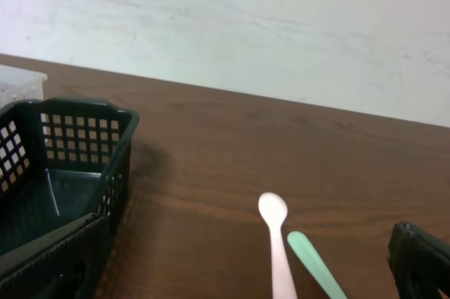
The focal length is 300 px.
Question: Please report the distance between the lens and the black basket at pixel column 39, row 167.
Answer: Roughly 13.1 in from the viewpoint.

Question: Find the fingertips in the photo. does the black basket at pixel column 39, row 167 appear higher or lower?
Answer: In the photo, the black basket at pixel column 39, row 167 appears higher than the fingertips.

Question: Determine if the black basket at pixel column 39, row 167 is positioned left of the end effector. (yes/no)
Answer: yes

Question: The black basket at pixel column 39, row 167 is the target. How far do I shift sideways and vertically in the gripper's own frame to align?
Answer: Move 9.3 in to the left and 4.1 in down.

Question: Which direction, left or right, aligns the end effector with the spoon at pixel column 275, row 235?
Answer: My answer: right.

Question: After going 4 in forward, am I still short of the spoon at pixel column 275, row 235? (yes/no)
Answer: yes

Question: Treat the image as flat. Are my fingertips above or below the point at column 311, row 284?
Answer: The fingertips appear above the point at column 311, row 284 in the image.

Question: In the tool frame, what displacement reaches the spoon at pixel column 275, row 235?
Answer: Measured from the fingertips in gripper coordinates, the spoon at pixel column 275, row 235 lies 1.2 in to the right, 6.2 in down and 6.7 in forward.

